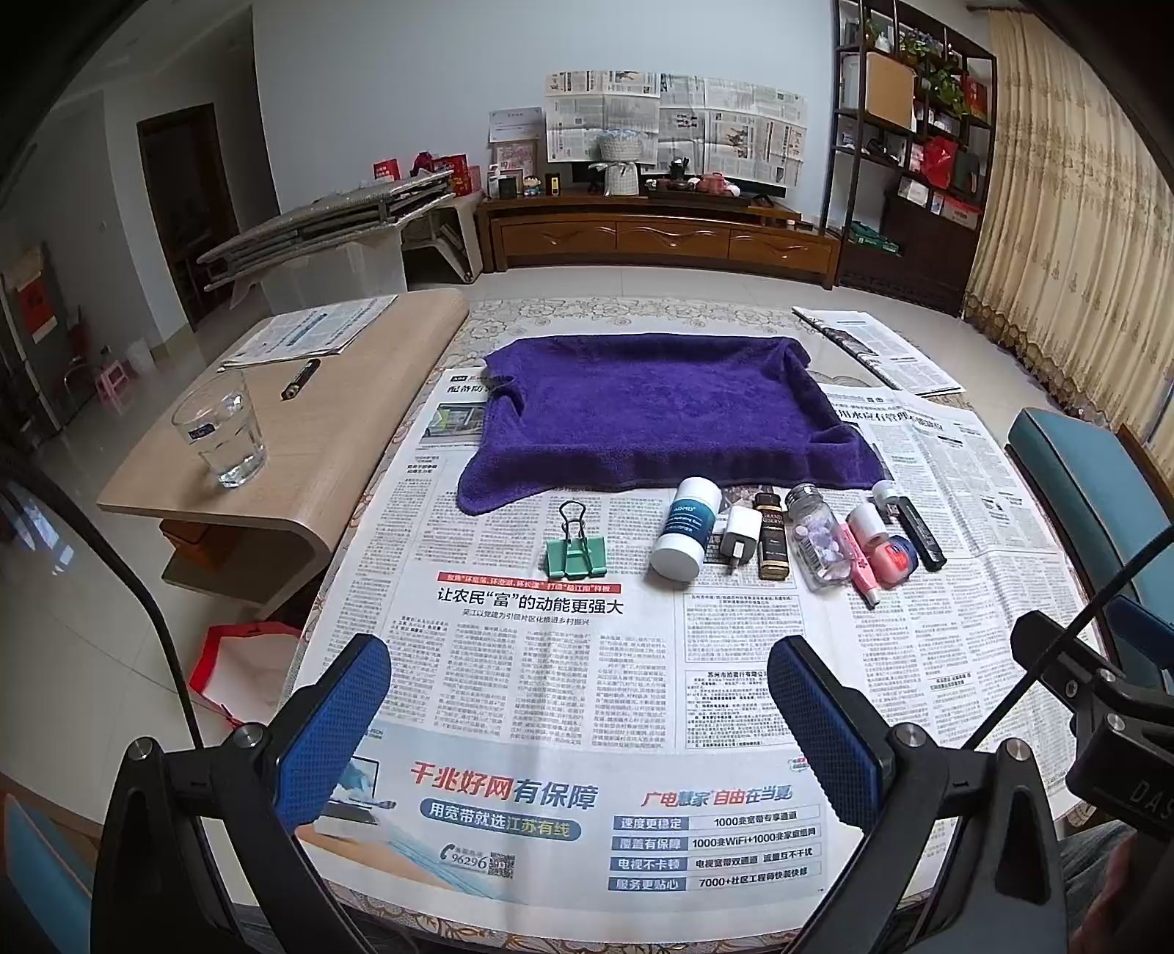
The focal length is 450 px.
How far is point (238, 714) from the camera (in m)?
0.420
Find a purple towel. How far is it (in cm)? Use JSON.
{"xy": [593, 412], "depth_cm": 44.8}
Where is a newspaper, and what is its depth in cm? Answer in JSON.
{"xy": [580, 759], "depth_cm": 23.3}
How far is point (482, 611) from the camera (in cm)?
30.4
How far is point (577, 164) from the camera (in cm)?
173.5
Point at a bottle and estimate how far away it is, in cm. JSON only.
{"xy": [825, 555], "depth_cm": 30.4}
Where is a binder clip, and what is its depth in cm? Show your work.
Position in the image: (572, 558)
Edges: (551, 540), (604, 540)
Size in pixels = 604 - 551 = 53 px
True size ≈ 3.8 cm
Distance from the camera = focal length * true size / size in pixels = 450 * 3.8 / 53 = 32.3 cm
